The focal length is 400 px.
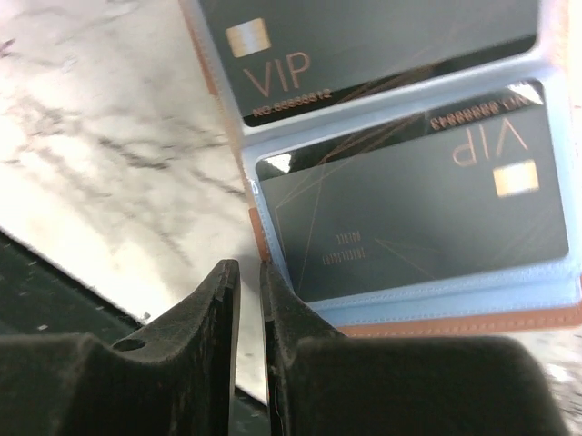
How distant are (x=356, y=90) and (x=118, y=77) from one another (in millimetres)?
89

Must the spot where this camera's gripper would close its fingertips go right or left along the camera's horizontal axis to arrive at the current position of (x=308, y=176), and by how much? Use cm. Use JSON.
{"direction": "right", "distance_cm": 2.1}

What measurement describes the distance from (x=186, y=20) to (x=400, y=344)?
13.4 cm

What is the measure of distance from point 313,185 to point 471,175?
0.05 m

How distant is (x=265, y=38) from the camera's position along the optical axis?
11.8cm

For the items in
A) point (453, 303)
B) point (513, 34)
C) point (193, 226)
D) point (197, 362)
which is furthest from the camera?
point (193, 226)

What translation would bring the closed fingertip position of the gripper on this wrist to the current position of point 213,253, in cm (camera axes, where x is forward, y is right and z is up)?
(0.9, -1.6, 0.5)

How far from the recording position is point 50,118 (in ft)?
0.50

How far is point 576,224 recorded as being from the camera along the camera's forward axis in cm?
12.0

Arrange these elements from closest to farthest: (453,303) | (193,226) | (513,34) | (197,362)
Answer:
(197,362) → (513,34) → (453,303) → (193,226)

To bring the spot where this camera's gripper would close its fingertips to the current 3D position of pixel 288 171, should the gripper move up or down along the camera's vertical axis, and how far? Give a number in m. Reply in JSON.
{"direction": "up", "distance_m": 0.035}

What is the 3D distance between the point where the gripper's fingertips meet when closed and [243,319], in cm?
2.7

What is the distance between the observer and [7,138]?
16.0 cm

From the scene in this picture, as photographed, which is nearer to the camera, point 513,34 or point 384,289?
point 513,34

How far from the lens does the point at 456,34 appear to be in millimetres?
110

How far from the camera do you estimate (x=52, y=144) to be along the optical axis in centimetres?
15.6

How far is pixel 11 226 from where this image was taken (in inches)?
6.78

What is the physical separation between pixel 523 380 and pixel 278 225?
106 millimetres

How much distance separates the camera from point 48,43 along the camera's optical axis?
144 millimetres

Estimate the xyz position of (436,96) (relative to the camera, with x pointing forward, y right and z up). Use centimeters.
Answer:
(11.5, 4.1, 3.4)

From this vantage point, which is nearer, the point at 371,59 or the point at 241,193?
the point at 371,59

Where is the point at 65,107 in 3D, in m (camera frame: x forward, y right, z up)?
(0.151, -0.090, 0.044)

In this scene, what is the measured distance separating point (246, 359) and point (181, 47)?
0.13 meters

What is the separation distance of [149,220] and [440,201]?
0.358 feet

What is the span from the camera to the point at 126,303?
172mm

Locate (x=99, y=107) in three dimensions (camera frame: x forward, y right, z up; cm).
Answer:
(14.8, -7.4, 4.3)

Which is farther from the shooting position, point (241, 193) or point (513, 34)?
point (241, 193)
